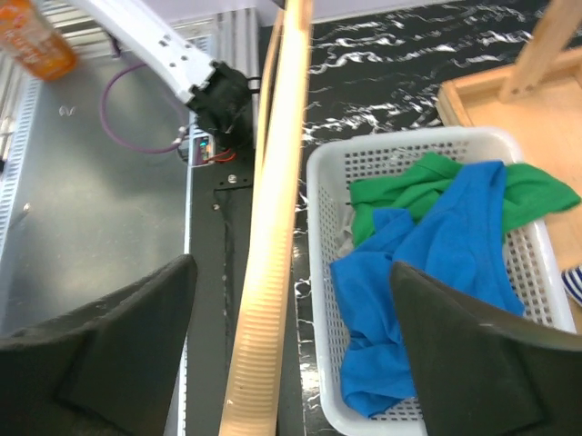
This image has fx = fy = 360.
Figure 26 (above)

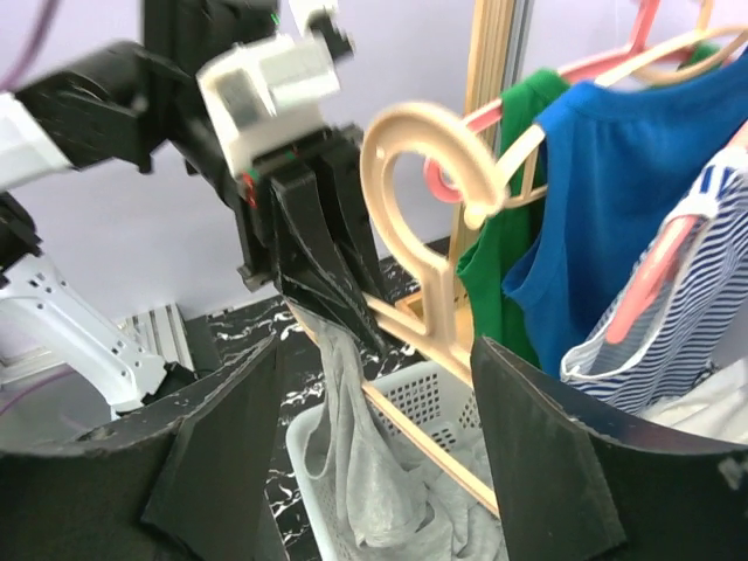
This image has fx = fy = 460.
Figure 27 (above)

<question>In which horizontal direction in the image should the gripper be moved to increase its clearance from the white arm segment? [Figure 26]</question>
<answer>right</answer>
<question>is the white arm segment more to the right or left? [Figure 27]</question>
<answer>left</answer>
